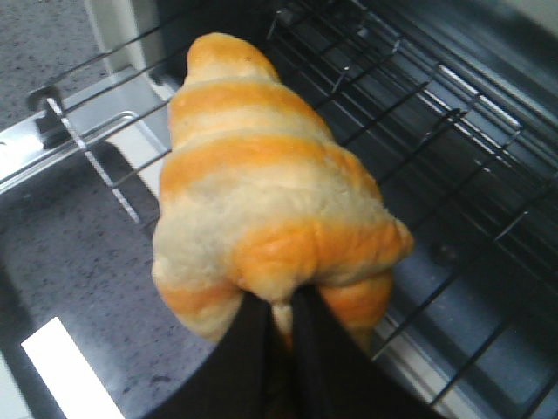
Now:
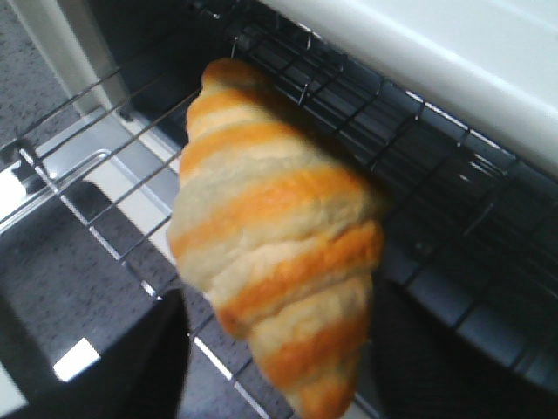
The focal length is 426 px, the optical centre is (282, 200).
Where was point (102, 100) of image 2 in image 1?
[133, 60]
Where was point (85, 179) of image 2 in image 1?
[107, 140]
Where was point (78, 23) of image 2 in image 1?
out of view
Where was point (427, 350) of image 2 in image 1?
on the gripper
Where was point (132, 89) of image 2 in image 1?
[168, 51]
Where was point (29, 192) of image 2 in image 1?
[46, 147]
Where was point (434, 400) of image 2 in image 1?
on the gripper
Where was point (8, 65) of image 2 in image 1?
[32, 14]
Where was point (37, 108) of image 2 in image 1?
[59, 63]
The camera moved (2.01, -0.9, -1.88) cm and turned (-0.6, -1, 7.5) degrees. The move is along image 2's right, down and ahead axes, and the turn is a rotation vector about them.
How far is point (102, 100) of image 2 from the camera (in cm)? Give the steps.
In image 1: (133, 60)
Lens distortion: small
Corrected for the turn = (133, 60) rotated by (0.6, 1, -7.5) degrees = (124, 76)
Disparity in y = 76 − 100 = -24 px
Pixels from centre = 76 − 200 = -124 px
Depth = (focal length × move down − pixels from centre × move ahead) / disparity = (426 × (-0.9) − (-124) × (-1.88)) / (-24) = (-383.4 − 233.12) / (-24) = -616.52 / (-24) = 25.7 cm
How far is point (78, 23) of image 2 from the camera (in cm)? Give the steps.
In image 1: out of view, so can't triangulate
Estimated depth ≈ 20.6 cm
